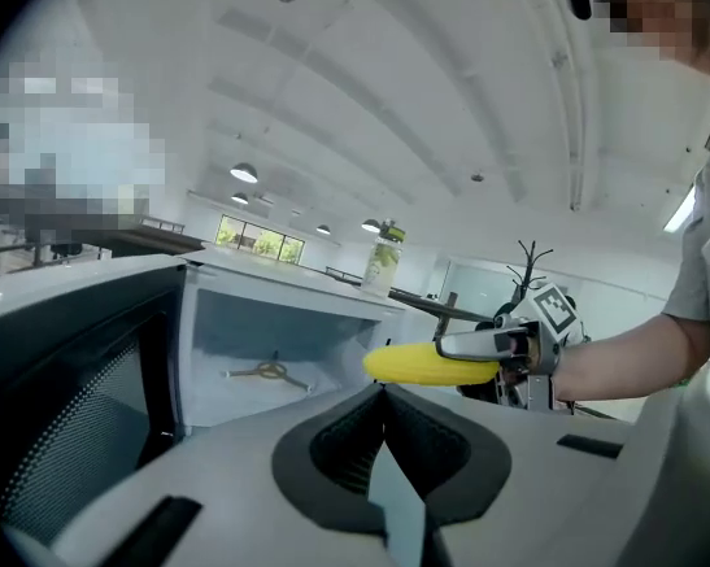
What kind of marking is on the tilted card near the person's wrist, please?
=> A black and white square fiducial marker
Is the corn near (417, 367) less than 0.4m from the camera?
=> yep
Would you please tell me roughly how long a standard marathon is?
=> About 42.2 kilometres
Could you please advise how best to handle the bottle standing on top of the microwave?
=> Grip it gently and keep it upright
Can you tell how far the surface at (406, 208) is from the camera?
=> About 5.29m.
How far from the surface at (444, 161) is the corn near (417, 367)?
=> Close to 4.30m.
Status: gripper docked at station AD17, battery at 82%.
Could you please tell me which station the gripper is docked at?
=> AD17
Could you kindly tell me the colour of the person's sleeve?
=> Grey
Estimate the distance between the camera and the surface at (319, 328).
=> Around 0.52m.
